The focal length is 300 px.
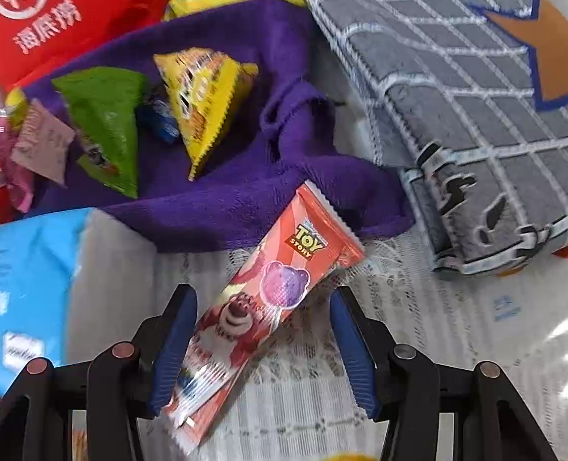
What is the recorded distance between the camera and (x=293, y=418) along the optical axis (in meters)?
0.11

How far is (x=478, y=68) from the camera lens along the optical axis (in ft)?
0.47

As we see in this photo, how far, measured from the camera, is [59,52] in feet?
0.70

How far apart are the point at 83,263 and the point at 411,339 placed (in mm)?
132

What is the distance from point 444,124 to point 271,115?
3.09 inches

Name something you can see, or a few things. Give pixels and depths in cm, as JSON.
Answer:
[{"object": "purple cloth", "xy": [237, 42], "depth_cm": 21.1}, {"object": "grey checked folded cloth", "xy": [479, 90], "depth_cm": 13.3}, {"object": "blue packet", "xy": [4, 282], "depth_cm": 8.6}]

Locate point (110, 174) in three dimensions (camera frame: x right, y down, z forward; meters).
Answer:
(-0.105, -0.033, 0.161)

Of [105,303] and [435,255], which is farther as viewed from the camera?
[435,255]

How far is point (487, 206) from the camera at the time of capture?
0.10 metres

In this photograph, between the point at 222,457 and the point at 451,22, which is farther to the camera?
the point at 451,22

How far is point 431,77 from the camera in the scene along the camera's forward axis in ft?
0.41

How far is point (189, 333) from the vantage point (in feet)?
0.33

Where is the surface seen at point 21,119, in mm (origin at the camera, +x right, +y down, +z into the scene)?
(-207, -86, 163)

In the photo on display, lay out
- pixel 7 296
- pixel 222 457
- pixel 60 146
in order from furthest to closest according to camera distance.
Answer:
pixel 60 146 → pixel 222 457 → pixel 7 296

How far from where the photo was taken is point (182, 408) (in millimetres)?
105

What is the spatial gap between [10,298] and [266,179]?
0.385 feet

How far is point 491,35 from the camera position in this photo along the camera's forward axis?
0.16 m

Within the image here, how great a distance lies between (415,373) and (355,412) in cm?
5.4
